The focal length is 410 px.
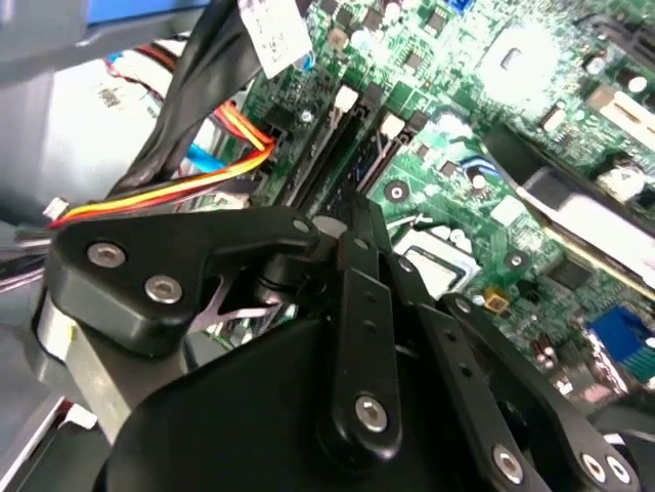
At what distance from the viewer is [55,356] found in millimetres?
80

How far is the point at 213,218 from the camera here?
0.102 m

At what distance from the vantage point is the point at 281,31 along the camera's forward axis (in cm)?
9.3

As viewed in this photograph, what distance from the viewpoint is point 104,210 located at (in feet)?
0.483

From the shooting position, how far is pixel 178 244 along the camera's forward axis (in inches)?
3.43

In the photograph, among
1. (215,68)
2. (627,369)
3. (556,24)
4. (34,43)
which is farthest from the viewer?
(627,369)

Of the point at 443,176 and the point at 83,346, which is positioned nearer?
the point at 83,346

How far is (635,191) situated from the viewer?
0.181m

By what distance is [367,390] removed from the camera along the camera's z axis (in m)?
0.069

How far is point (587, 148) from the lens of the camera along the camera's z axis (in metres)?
0.176

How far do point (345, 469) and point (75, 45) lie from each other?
8.4 centimetres

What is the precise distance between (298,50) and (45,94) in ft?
0.557

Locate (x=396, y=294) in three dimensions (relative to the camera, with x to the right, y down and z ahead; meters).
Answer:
(0.020, 0.015, 0.115)

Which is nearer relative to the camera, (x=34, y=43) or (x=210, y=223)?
(x=34, y=43)

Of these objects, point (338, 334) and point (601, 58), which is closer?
point (338, 334)

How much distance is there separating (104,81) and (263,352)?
0.112 metres

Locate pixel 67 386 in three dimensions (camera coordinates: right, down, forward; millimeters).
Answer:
(-53, 30, 83)

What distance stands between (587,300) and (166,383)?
0.231 m

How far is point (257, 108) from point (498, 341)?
13.2 centimetres

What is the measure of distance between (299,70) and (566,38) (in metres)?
0.104

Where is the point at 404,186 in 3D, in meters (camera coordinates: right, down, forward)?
(0.037, -0.027, 0.191)

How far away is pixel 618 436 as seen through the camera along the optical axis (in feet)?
0.625

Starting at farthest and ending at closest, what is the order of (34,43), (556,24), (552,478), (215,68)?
(556,24) → (215,68) → (552,478) → (34,43)
